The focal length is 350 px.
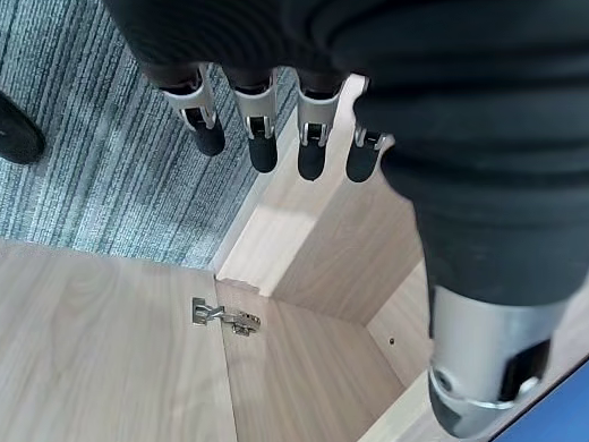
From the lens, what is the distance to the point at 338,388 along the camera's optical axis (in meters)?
0.45

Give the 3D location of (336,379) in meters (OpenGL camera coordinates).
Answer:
(0.057, -0.214, -0.459)

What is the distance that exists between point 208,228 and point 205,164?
0.330 ft

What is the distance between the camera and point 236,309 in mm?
492

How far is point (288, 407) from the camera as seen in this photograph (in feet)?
1.25

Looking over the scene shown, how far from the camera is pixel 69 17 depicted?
43.2cm

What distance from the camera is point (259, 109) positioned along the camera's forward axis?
0.530ft

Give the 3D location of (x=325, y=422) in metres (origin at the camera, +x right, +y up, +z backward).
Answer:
(0.036, -0.232, -0.385)

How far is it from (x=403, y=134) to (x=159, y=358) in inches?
15.20

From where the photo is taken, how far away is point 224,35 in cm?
7.2

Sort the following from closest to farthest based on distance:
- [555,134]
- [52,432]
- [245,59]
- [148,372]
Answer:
1. [555,134]
2. [245,59]
3. [52,432]
4. [148,372]

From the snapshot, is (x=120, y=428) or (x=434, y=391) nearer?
(x=434, y=391)

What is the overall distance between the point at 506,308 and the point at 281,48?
0.206 feet

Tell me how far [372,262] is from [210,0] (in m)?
0.55

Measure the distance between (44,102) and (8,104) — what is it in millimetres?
39

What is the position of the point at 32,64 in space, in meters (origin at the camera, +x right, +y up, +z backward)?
(-0.318, 0.188, -0.443)

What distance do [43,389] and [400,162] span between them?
1.216 feet

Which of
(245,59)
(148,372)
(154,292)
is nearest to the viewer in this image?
(245,59)

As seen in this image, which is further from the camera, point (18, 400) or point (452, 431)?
point (18, 400)

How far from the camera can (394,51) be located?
52mm

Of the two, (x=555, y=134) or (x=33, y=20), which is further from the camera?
(x=33, y=20)

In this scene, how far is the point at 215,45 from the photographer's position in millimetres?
75

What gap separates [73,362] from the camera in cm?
32.8
